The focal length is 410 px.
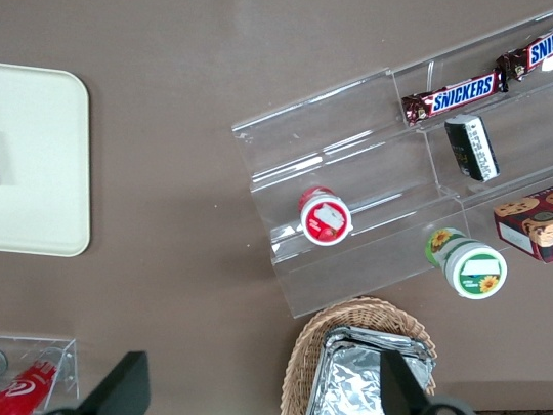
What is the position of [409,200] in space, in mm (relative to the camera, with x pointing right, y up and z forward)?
(192, 10, 580)

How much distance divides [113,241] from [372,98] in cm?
42.3

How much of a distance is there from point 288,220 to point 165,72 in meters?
0.262

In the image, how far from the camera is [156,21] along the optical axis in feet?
1.767

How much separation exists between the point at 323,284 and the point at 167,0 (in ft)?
1.345

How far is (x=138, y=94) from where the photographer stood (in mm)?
562

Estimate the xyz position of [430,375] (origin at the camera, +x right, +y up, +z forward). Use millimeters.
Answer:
(224, -244, 579)

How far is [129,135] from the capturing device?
0.575 meters

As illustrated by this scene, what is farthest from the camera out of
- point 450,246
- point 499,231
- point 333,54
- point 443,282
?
point 443,282

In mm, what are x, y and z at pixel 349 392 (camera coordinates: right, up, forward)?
(101, -257, 556)

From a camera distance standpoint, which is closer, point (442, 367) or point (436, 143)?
point (436, 143)

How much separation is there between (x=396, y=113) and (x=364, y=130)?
1.97 inches

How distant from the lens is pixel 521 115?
55.3cm

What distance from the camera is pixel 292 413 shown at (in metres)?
0.612

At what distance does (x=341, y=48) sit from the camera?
0.542 meters

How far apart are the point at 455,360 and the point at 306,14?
565mm

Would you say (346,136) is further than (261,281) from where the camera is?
No

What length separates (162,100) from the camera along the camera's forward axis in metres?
0.562

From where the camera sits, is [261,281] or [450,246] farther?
[261,281]

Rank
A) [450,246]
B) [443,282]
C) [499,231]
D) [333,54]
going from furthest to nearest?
[443,282] → [333,54] → [499,231] → [450,246]

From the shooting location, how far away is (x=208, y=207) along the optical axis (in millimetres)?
595

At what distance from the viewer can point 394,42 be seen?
0.539 metres

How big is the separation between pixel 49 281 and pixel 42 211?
108mm
